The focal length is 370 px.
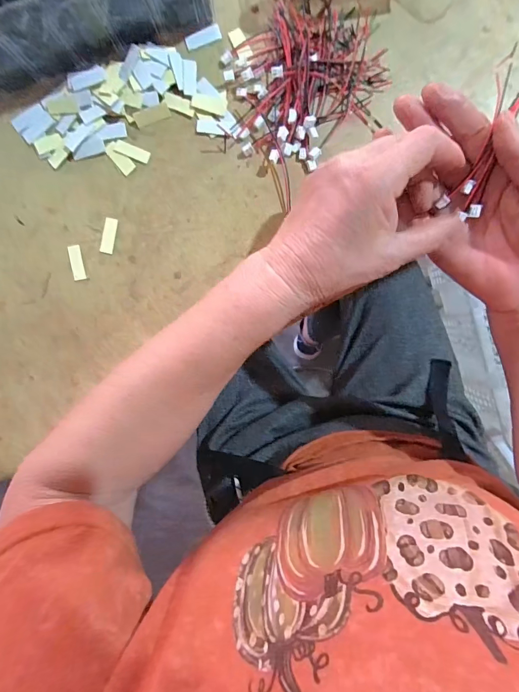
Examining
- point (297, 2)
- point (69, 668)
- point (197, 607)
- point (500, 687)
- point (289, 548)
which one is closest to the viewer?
point (500, 687)

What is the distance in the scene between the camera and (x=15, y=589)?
200 mm

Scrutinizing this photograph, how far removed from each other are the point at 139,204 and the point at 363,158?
0.177 m

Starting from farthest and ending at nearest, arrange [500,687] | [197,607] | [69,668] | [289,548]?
[289,548] → [197,607] → [69,668] → [500,687]

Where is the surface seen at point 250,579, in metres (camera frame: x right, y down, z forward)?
(-0.006, 0.150, 0.238)

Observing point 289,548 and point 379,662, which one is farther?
point 289,548

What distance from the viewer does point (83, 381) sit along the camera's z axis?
31.0 cm

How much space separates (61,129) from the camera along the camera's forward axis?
0.950 ft

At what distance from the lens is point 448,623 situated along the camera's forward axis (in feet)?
0.617

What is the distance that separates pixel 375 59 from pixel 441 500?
33.1 centimetres

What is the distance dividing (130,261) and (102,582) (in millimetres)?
223

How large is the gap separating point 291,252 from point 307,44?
175 millimetres

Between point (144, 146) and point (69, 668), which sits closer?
point (69, 668)

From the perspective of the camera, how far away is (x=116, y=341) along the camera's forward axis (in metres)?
0.308

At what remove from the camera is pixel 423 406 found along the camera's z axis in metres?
0.454

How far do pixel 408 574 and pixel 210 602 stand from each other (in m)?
0.120

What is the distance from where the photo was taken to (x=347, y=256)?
8.75 inches

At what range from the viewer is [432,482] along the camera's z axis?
0.924 ft

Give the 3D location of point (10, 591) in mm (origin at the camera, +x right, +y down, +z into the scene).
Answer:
(-133, 132, 200)

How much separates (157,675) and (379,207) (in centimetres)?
27.6

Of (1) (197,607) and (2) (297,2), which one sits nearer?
(1) (197,607)

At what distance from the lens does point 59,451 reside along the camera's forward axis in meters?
0.258

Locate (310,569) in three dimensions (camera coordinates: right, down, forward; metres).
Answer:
(0.032, 0.141, 0.236)
